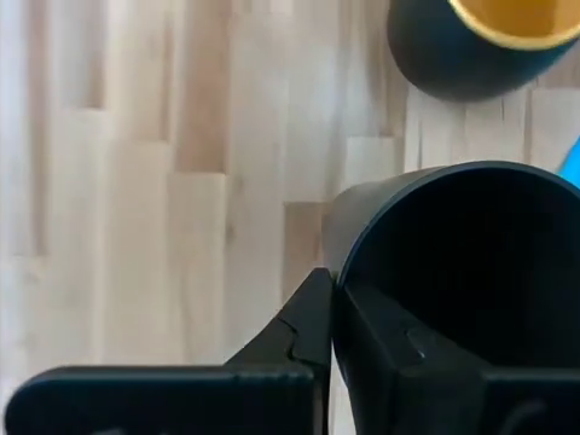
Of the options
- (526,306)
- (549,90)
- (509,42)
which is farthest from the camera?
(549,90)

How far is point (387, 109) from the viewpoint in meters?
0.290

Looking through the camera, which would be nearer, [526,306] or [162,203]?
[526,306]

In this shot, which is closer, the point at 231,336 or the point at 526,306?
the point at 526,306

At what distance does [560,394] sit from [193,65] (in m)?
0.305

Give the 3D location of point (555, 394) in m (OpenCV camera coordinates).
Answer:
(0.024, 0.016, 0.034)

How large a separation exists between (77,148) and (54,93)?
0.044 m

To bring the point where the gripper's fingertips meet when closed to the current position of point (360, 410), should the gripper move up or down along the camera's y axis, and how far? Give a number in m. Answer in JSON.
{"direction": "down", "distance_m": 0.019}

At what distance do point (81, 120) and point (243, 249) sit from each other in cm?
15.5

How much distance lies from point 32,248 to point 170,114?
147 mm

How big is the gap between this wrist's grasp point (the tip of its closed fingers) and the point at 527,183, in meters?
0.062

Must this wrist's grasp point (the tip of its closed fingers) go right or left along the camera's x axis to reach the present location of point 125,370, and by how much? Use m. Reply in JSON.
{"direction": "left", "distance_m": 0.029}

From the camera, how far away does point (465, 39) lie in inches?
7.36

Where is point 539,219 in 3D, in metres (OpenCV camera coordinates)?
(0.078, 0.001, 0.119)

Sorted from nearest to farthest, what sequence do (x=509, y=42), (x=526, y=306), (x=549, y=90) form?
(x=526, y=306) → (x=509, y=42) → (x=549, y=90)

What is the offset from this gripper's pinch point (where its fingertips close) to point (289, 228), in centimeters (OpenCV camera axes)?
(-1.5, -1.1, 18.7)

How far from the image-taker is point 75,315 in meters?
0.303

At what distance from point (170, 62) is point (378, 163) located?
0.172 meters

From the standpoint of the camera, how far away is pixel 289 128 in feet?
0.960

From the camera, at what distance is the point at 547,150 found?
0.287 m

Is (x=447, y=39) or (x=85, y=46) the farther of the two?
(x=85, y=46)

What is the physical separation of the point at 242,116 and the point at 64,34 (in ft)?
0.477

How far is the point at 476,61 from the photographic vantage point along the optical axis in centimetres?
19.6

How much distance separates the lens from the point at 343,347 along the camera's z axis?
9.1cm

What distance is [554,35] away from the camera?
0.182m

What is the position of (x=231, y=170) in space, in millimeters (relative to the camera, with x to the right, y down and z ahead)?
(-44, -35, 295)

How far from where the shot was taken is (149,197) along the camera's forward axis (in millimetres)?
298
